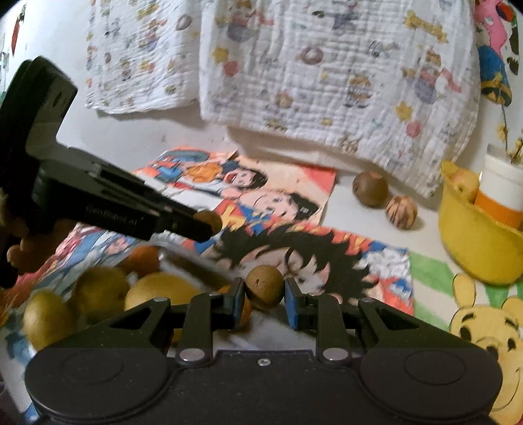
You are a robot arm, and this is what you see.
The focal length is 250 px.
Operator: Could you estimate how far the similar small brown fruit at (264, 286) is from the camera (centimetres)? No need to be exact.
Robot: 13
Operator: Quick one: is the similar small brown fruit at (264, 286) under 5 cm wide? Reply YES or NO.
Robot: YES
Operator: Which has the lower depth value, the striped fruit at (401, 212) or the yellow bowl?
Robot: yellow bowl
